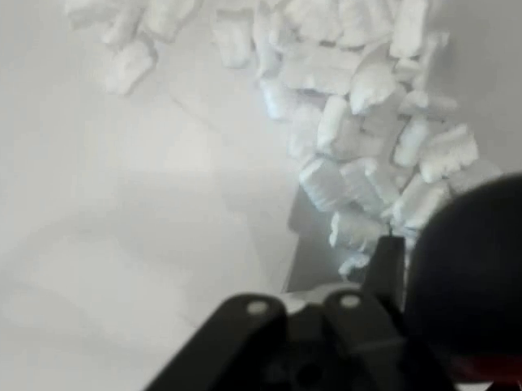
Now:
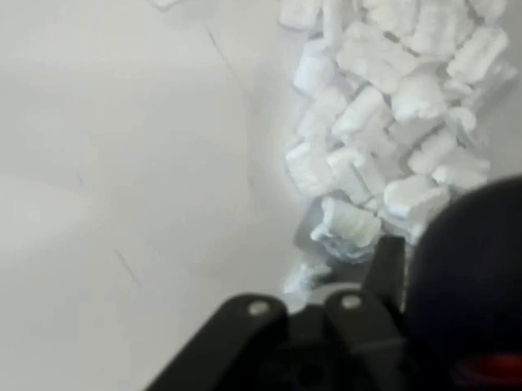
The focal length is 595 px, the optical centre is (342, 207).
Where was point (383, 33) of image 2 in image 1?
[319, 43]
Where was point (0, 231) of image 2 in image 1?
[83, 327]
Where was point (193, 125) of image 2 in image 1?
[194, 183]
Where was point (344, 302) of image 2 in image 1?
on the gripper
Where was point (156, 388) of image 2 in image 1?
on the gripper
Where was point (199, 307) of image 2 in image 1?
hidden
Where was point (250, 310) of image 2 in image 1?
on the gripper
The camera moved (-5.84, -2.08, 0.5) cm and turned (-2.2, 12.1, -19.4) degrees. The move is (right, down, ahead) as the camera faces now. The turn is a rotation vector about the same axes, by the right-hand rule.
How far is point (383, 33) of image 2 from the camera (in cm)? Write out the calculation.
Same point in image 1: (319, 43)
Lens distortion: small
With the camera's turn undone = (319, 43) rotated by (2.2, -12.1, 19.4) degrees = (254, -5)
Shift in x = 254 - 383 = -129 px
Pixels from centre = 254 - 342 = -88 px
Depth = (focal length * move right - pixels from centre * move ahead) / shift = (595 * (-5.84) - (-88) * 0.5) / (-129) = (-3474.8 - (-44)) / (-129) = -3430.8 / (-129) = 26.6 cm
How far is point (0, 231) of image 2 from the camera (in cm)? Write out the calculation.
Same point in image 1: (83, 327)
Lens distortion: small
With the camera's turn undone = (83, 327) rotated by (2.2, -12.1, 19.4) degrees = (-107, 191)
Shift in x = -107 - 0 = -107 px
Pixels from centre = -107 - 342 = -449 px
Depth = (focal length * move right - pixels from centre * move ahead) / shift = (595 * (-5.84) - (-449) * 0.5) / (-107) = (-3474.8 - (-224.5)) / (-107) = -3250.3 / (-107) = 30.4 cm
